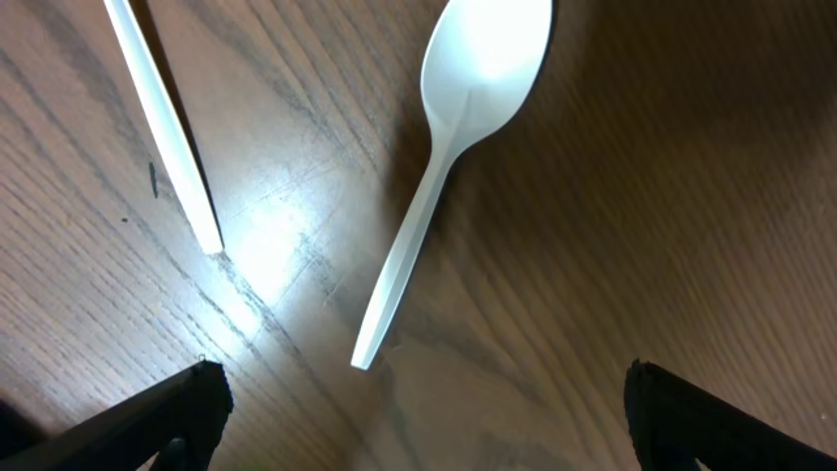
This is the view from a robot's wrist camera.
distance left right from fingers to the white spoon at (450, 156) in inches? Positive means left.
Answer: -0.4
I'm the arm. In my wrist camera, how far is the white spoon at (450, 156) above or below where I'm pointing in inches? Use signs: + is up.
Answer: 1.1
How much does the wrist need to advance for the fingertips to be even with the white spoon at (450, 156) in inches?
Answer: 3.4
